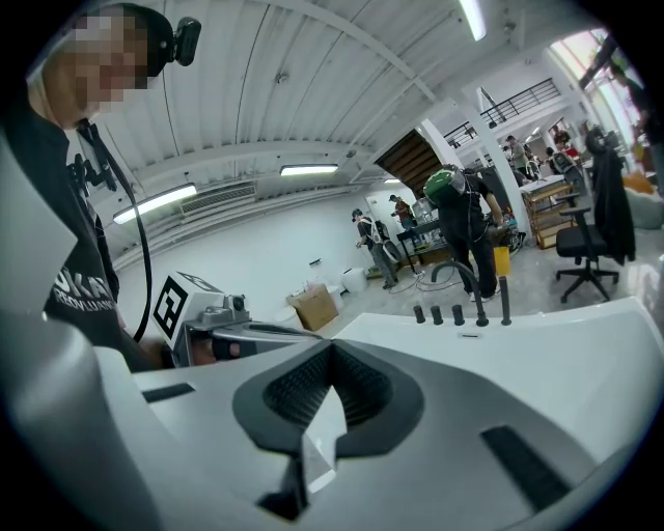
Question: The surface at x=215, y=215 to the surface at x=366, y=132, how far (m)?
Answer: About 3.01 metres.

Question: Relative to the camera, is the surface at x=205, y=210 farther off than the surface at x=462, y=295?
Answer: Yes.

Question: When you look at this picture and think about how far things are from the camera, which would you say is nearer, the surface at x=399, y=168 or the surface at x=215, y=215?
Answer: The surface at x=215, y=215.

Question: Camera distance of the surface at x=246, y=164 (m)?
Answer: About 1.93 metres.

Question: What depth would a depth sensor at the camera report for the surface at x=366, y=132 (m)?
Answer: About 2.33 metres.

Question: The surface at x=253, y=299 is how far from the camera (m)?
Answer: About 2.72 metres.

